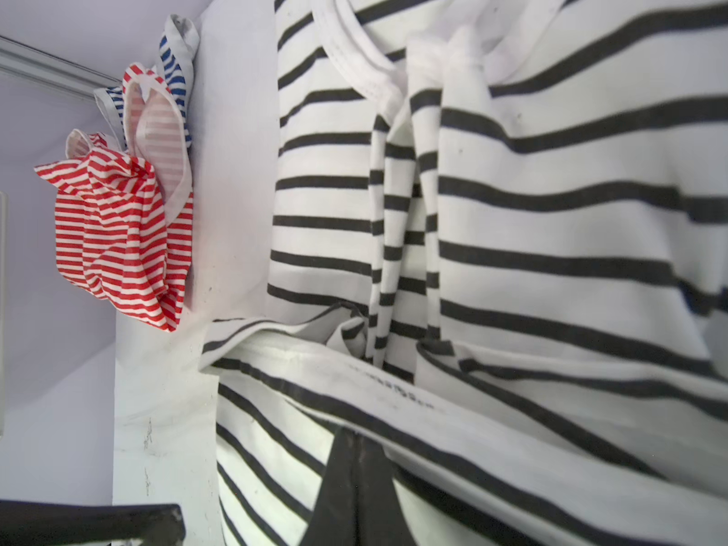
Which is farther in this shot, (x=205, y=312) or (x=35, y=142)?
(x=35, y=142)

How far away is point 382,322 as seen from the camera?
12.3cm

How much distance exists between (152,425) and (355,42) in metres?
0.422

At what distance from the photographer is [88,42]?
0.365 m

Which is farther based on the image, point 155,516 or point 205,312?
point 205,312

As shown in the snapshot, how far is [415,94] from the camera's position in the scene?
0.097 m

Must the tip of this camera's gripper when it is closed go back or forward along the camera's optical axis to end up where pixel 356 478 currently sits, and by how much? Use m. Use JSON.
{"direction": "back", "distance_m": 0.024}

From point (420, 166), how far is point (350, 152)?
0.157 ft

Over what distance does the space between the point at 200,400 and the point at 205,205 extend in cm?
16.1

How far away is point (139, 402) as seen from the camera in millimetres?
389

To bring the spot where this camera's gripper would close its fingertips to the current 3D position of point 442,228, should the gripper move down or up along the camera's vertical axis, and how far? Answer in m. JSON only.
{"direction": "up", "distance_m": 0.062}

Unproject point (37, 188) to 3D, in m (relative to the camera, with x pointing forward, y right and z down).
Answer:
(0.413, -0.461, -0.112)

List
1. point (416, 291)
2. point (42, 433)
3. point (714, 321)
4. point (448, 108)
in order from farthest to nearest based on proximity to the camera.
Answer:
1. point (42, 433)
2. point (416, 291)
3. point (448, 108)
4. point (714, 321)

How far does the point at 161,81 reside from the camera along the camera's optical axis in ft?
0.807

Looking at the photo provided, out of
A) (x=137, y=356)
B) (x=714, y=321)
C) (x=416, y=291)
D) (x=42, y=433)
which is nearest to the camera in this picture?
(x=714, y=321)

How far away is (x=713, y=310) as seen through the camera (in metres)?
0.068

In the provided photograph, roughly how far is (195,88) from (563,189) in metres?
0.309

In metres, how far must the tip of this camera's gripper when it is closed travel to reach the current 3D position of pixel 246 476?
0.075

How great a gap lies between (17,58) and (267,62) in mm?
451

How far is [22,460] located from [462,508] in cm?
63.8

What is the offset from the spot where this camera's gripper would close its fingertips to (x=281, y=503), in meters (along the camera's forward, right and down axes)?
(0.029, -0.031, 0.038)

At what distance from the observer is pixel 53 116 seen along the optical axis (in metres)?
0.422

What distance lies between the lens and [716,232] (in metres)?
0.067

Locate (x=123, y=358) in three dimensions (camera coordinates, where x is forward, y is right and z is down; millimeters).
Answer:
(441, -355, 118)

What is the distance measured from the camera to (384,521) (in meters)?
0.061

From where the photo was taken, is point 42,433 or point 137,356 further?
point 42,433

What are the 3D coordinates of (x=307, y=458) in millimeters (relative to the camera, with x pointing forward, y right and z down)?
(118, -22, 67)
